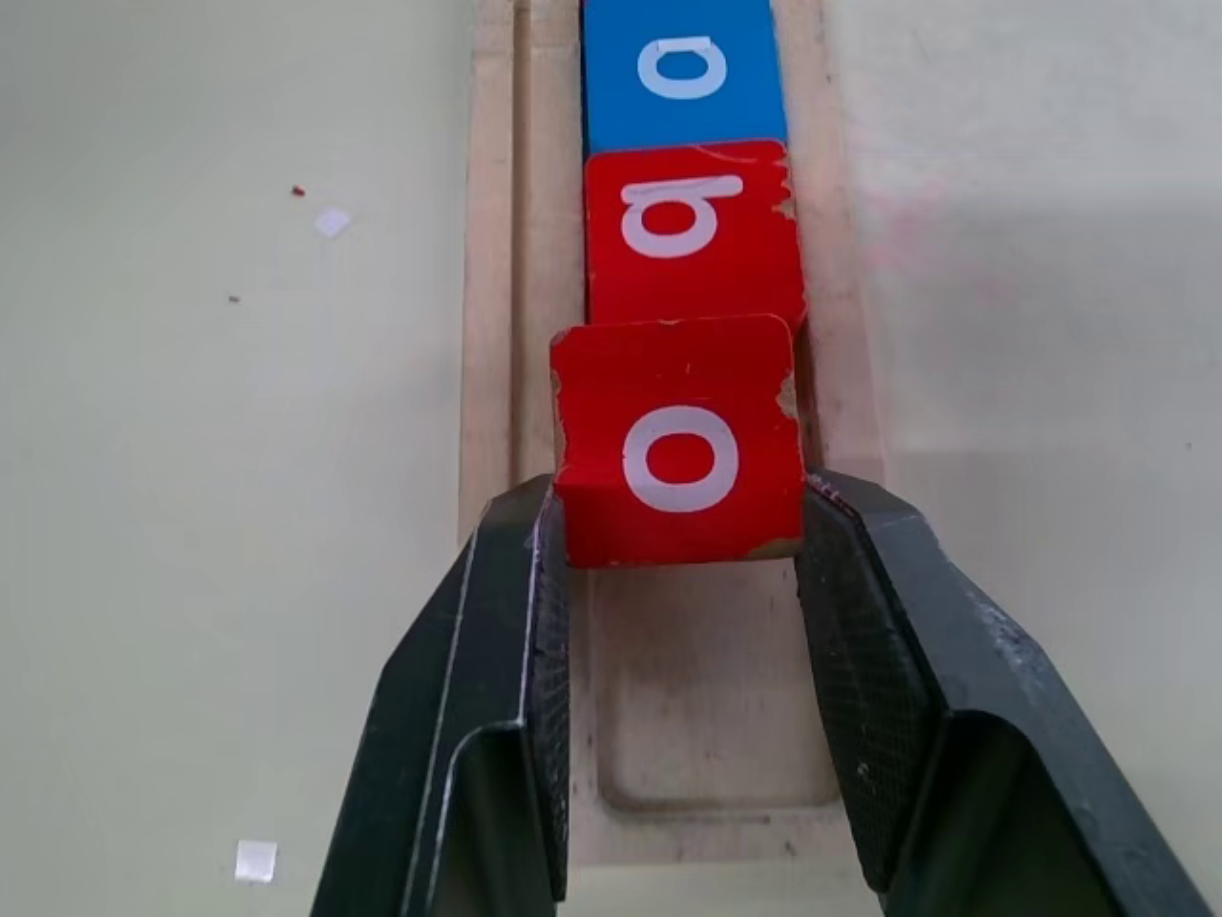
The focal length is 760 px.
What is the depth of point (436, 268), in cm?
12.1
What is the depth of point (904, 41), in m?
0.13
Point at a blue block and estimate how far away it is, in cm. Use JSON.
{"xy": [715, 90], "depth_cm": 11.9}
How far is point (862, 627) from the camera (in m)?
0.07
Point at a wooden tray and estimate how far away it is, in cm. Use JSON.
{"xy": [701, 763], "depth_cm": 9.9}
